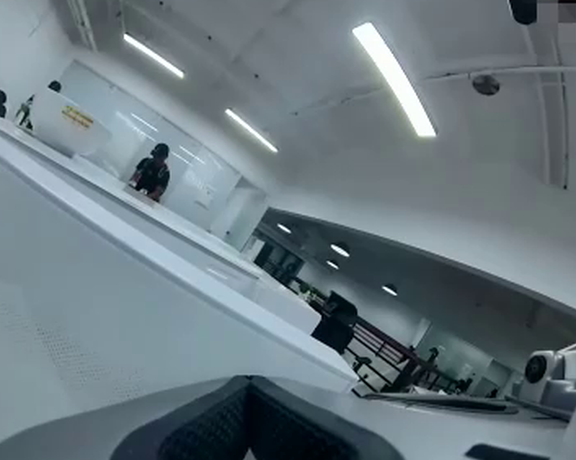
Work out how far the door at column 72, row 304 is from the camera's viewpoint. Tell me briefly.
Looks like 8cm.
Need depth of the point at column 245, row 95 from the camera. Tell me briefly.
I'd estimate 484cm.
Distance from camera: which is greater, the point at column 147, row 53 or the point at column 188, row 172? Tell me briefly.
The point at column 188, row 172 is deeper.
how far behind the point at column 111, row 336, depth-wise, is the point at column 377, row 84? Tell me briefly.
My estimate is 309cm.
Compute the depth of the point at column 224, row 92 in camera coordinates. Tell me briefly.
495cm from the camera.
